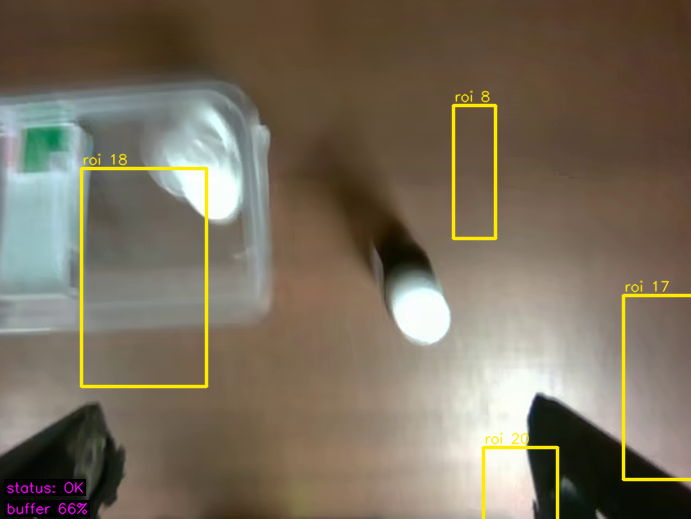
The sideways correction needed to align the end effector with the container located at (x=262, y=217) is 30 millimetres to the left.
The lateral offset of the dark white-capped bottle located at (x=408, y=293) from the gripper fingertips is 58 millimetres to the right.
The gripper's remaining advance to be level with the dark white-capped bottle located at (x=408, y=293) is 151 millimetres.
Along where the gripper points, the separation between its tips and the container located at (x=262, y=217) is 266 millimetres.
